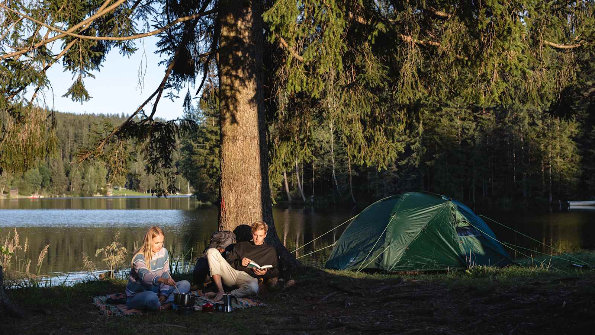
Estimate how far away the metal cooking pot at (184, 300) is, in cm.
561.3
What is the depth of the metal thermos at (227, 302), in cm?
577.0
